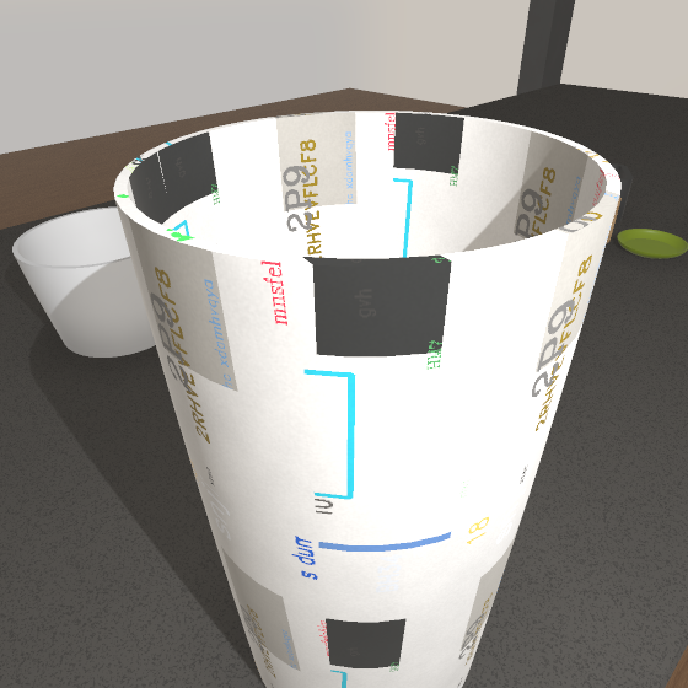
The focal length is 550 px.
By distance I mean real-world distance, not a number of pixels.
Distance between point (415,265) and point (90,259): 433 mm
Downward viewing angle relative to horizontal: 34 deg
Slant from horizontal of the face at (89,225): 84 deg
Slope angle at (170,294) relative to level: 89 deg
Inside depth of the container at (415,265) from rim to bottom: 190 mm
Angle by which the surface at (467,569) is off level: 87 deg
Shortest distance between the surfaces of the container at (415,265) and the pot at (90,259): 198 mm
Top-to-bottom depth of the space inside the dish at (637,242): 7 mm
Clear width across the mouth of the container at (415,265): 107 mm
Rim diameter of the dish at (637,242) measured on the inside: 61 mm
